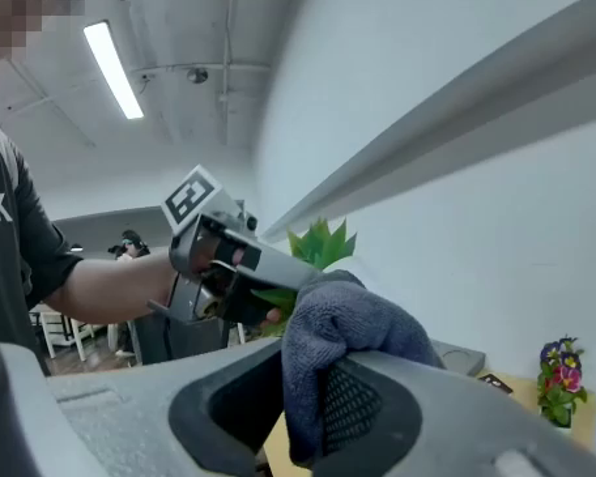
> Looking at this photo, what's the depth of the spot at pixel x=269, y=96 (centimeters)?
The depth is 171.8 centimeters.
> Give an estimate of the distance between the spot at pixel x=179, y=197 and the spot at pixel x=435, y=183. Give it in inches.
Around 26.3 inches, point to point.
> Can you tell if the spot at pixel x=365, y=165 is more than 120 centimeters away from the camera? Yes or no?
No.
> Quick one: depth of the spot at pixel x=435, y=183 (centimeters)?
The depth is 53.3 centimeters.
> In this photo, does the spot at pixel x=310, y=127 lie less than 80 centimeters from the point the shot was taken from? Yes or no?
No.
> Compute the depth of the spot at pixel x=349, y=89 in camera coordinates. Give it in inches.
Estimated at 24.9 inches.
